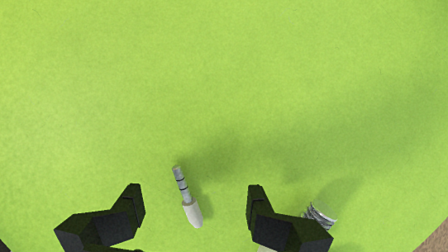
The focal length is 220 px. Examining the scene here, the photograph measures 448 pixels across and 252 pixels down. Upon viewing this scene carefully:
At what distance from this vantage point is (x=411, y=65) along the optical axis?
13.7 centimetres

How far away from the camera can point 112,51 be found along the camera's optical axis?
0.13 metres

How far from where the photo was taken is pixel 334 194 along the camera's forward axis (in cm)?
16.7

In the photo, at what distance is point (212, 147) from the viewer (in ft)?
0.49

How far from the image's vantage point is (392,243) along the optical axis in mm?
202

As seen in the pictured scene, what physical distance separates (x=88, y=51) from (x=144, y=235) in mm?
156

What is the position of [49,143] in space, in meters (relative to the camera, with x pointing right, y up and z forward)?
(-0.141, -0.015, 0.142)

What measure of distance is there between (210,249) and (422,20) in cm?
27.7

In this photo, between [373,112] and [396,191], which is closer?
[373,112]

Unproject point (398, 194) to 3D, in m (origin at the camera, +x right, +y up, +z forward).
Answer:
(0.181, -0.071, 0.176)

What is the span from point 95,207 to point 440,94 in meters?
0.34

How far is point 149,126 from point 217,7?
3.47 inches

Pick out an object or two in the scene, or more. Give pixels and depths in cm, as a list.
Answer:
- plug (188,200): 15.1 cm

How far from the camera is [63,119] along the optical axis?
0.14m

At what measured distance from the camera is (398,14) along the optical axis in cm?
12.4

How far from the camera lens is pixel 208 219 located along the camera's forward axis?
0.549ft

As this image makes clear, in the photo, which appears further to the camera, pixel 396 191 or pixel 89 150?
pixel 396 191
